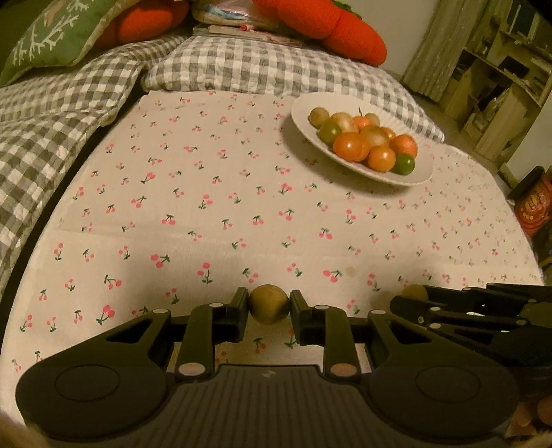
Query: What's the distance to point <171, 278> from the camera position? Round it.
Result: 0.20 m
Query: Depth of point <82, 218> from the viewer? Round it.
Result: 0.21 m
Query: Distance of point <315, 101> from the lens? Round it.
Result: 0.34 m
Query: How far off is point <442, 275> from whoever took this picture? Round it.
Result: 0.24 m
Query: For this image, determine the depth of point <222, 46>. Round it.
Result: 0.36 m
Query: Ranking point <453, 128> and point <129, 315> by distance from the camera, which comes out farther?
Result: point <453, 128>
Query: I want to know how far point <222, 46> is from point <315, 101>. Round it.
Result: 0.21 m
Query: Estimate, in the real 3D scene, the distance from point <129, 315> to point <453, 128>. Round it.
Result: 2.31 m
